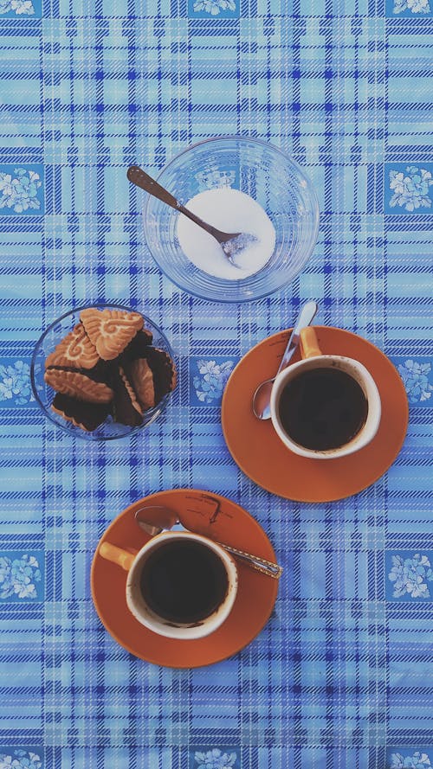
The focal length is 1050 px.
Along the viewing direction, how far away is the silver spoon located at (x=171, y=522)? Report lengths in inches. Just the number.

32.2

How far away does the clear glass bowl located at (x=254, y=182) sit from the point where this was shot? Report lengths in inches. Just the number.

32.4

Depth reading at the second orange saucer located at (x=298, y=468)? Report lengths in inches. Just the number.

32.1

